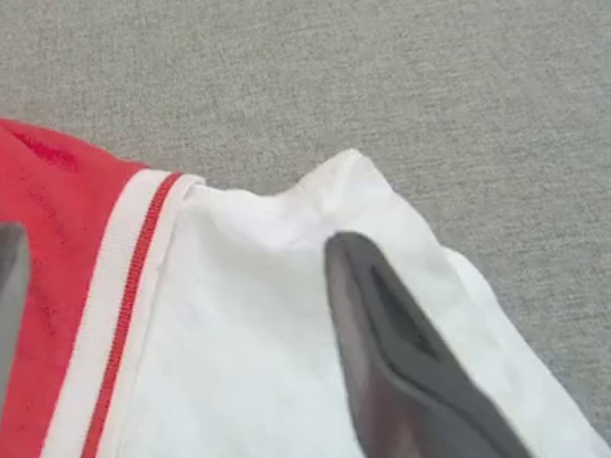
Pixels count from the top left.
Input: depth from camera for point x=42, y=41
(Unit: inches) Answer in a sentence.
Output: The camera sees point x=42, y=41 at a depth of 10.7 inches.
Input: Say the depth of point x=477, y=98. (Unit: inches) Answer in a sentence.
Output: In this image, the depth of point x=477, y=98 is roughly 9.4 inches.
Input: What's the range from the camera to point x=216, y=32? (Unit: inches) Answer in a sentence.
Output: The z-distance from the camera to point x=216, y=32 is 10.5 inches.
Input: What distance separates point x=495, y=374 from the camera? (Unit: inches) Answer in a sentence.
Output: The distance from the camera to point x=495, y=374 is 6.7 inches.
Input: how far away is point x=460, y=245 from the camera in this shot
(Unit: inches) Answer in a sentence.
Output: The estimated depth of point x=460, y=245 from the camera is 7.9 inches.
